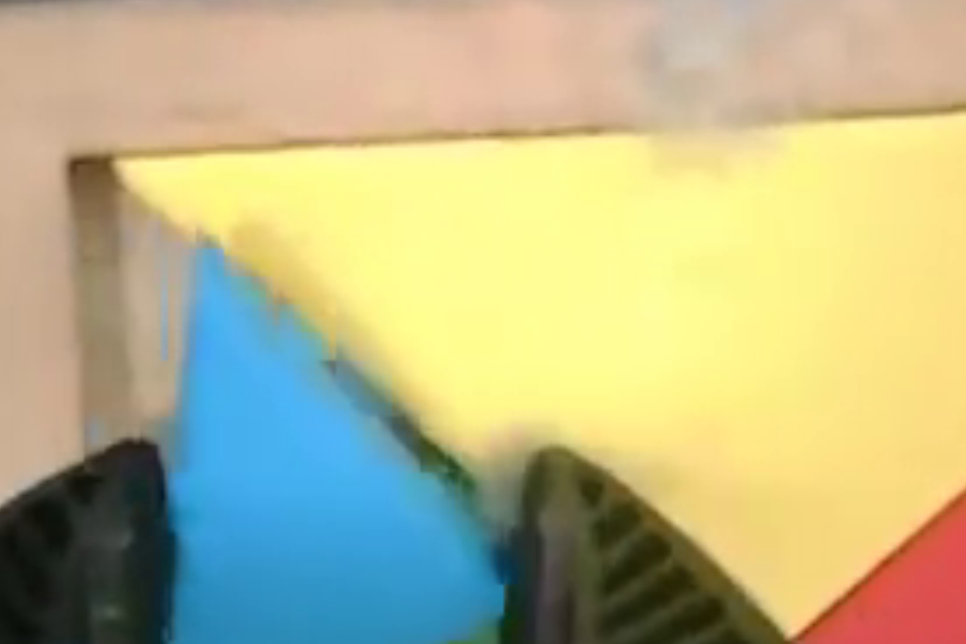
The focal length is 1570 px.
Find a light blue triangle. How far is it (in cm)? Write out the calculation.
Location: (337, 565)
Edges: (181, 545), (495, 567)
Span in the image = sqrt((495 - 181)^2 + (567 - 545)^2) = 315 px
Real span: about 2.4 cm
Distance = focal length * real span / span in the image = 1570 * 2.4 / 315 = 12.0 cm
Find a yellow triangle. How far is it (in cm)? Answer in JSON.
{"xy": [806, 327], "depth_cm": 12.0}
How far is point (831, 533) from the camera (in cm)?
12.6
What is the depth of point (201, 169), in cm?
11.2
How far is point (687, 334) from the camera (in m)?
0.119
